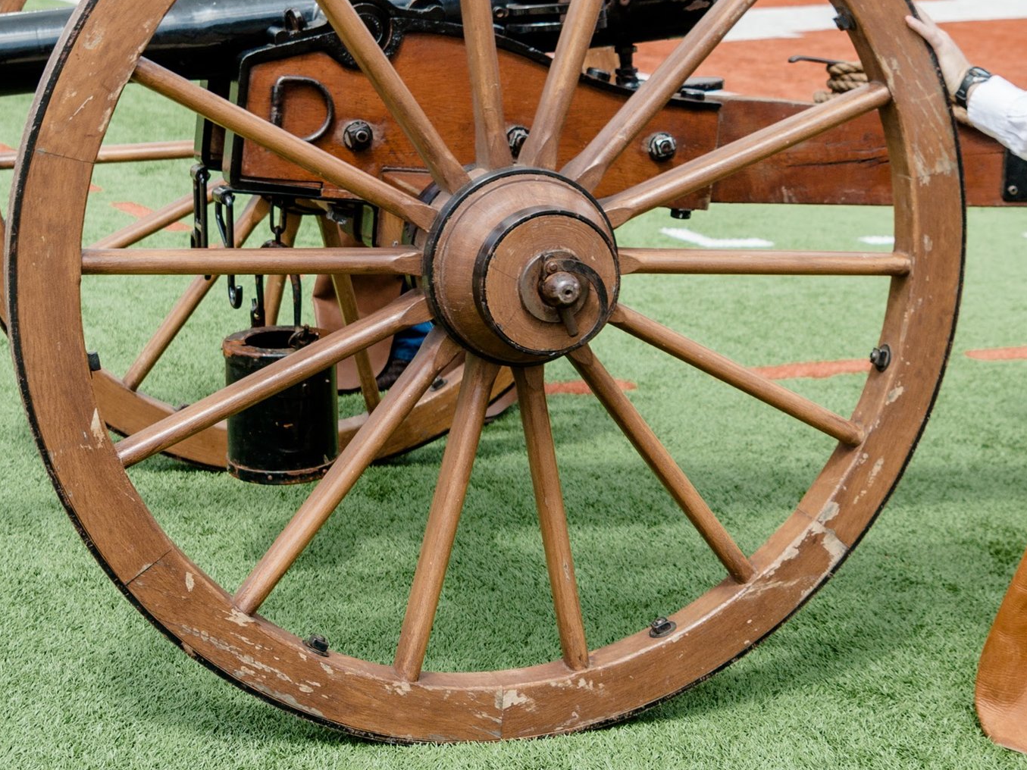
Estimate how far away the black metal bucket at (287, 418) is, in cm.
333.6
